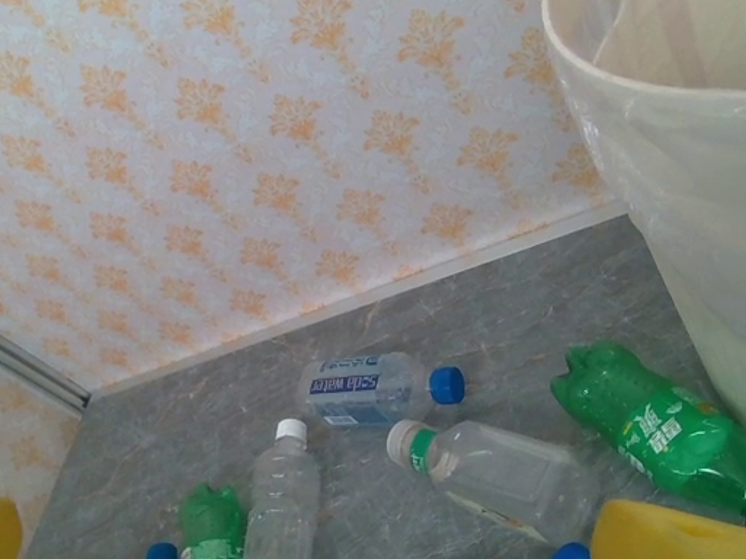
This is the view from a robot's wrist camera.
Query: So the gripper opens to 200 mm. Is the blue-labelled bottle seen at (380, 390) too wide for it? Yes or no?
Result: No
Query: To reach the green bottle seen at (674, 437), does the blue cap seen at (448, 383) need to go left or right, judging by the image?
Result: Right
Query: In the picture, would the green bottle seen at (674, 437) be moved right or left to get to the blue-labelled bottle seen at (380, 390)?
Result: Left
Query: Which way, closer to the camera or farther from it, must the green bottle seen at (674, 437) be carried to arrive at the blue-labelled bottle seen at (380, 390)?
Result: Farther
